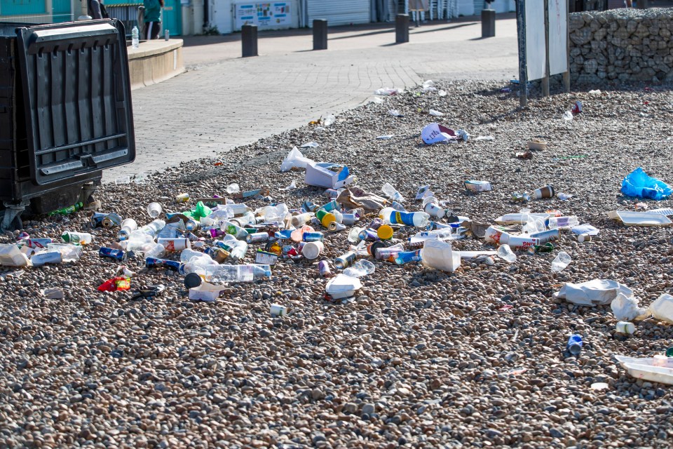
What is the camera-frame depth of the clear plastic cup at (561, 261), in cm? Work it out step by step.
Edge pixels: (566, 252), (553, 272)
Actual size parallel to the image plane ≈ 14.1 cm
Size in the image = √((566 - 553)² + (272 - 252)²) = 24 px
Focal length ≈ 1610 px
Distance from the camera = focal length × actual size / size in the image = 1610 × 14.1 / 24 = 945.9 cm
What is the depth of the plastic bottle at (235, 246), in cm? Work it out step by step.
Edge pixels: (223, 240), (246, 251)
Actual size parallel to the image plane ≈ 16.6 cm
Size in the image = √((246 - 223)² + (251 - 240)²) = 25 px
Distance from the camera = focal length × actual size / size in the image = 1610 × 16.6 / 25 = 1069.0 cm
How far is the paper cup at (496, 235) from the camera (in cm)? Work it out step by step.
Edge pixels: (484, 235), (509, 235)
Actual size parallel to the image plane ≈ 16.2 cm
Size in the image = 509 - 484 = 25 px
Distance from the camera = focal length × actual size / size in the image = 1610 × 16.2 / 25 = 1043.3 cm
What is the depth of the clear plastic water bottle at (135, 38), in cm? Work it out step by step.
Edge pixels: (135, 25), (135, 48)
Actual size parallel to the image plane ≈ 39.5 cm
Size in the image = 48 - 25 = 23 px
Distance from the camera = focal length × actual size / size in the image = 1610 × 39.5 / 23 = 2765.0 cm
